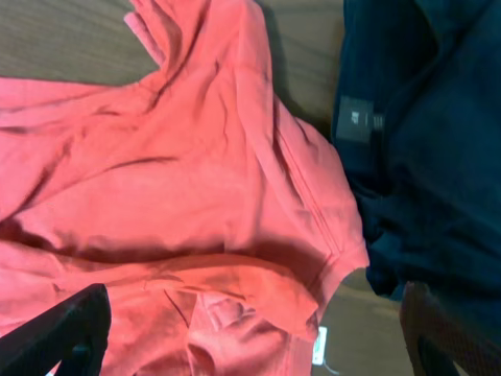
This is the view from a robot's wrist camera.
Question: am I lined up on the cloth at (154, 187) to within 50mm
Return a boolean.
Answer: false

Question: Estimate how much forward motion is left before the fingertips come level with the cloth at (154, 187). Use a full sentence.
Answer: The remaining forward travel before the fingers are even with the cloth at (154, 187) is 218mm.

Question: Tell me the horizontal and vertical moves to align the end effector with the small label at (319, 345). Use a full sentence.
Answer: Lining up the fingers on the small label at (319, 345) means moving them 60mm to the right and 185mm down.

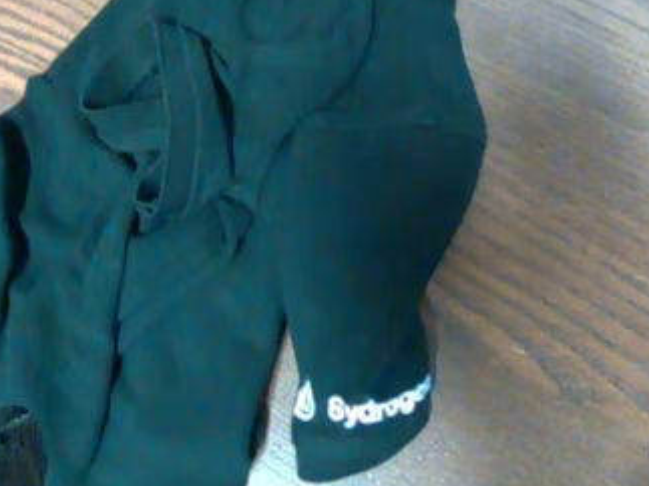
Question: am I lined up on the cloth at (211, 191) to within 40mm
Return a boolean.
Answer: false

Question: Estimate how much forward motion is left before the fingertips come level with the cloth at (211, 191). Use a full sentence.
Answer: The remaining forward travel before the fingers are even with the cloth at (211, 191) is 200mm.

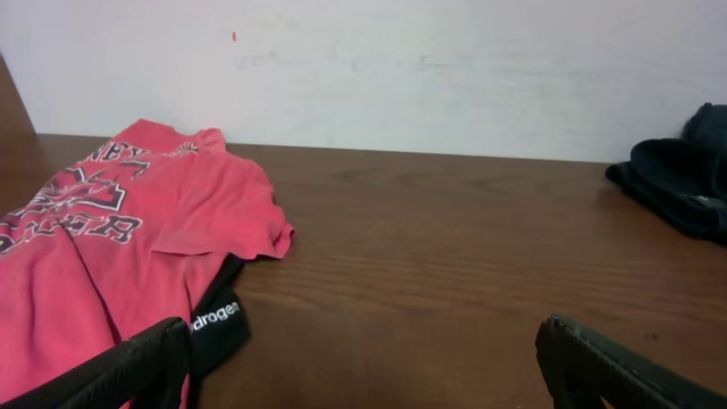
Question: Estimate how much forward motion is left before the fingertips come level with the red cloth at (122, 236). Use a full sentence.
Answer: The remaining forward travel before the fingers are even with the red cloth is 219mm.

